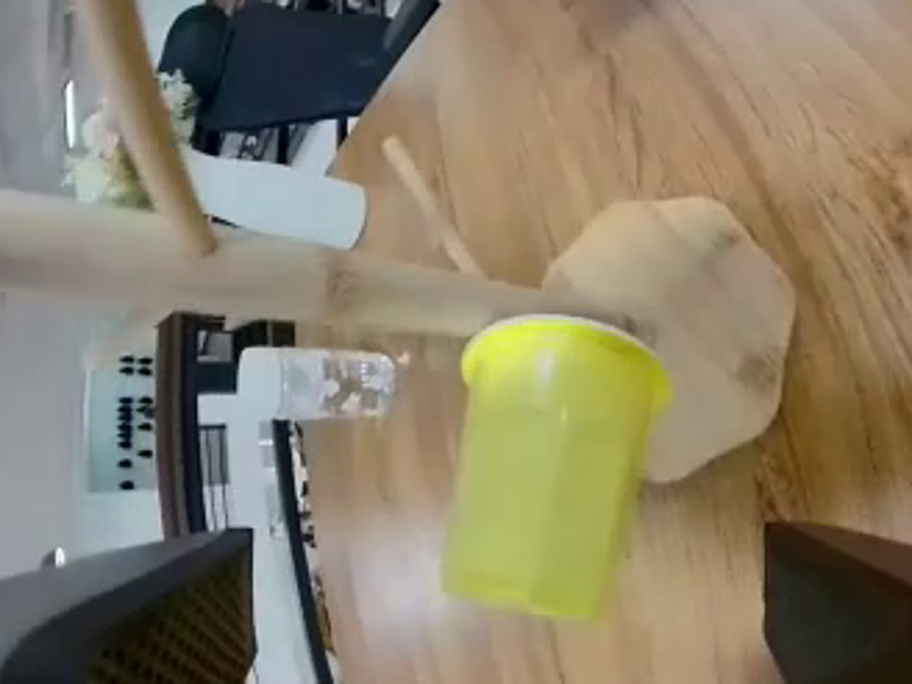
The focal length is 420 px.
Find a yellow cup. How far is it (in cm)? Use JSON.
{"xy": [563, 393], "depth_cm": 11.0}
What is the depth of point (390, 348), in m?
0.44
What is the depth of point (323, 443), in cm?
56.9
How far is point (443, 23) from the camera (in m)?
0.42
